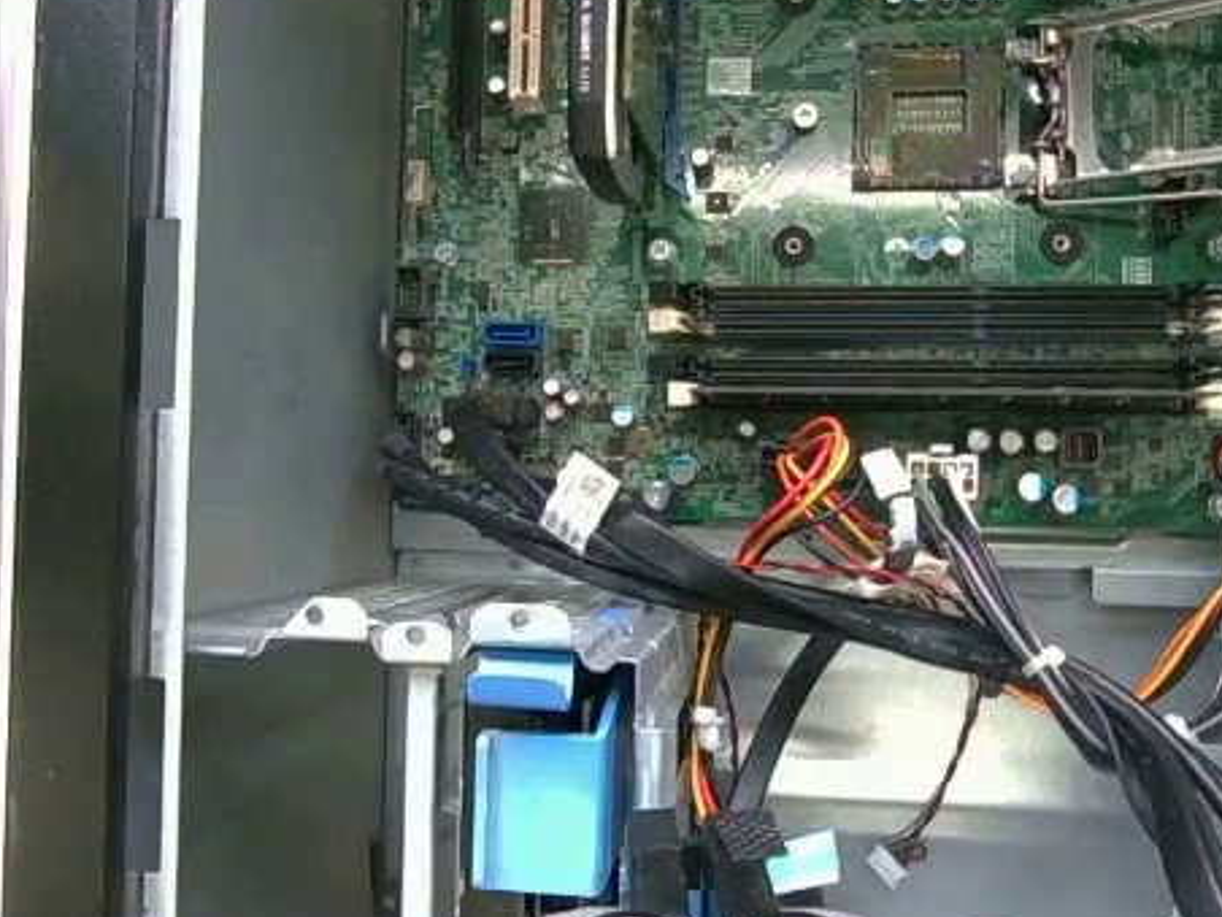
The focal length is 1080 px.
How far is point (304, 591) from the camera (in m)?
0.26
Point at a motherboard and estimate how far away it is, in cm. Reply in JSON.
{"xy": [731, 104], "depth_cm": 31.9}
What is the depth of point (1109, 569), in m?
0.30
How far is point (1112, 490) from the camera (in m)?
0.30
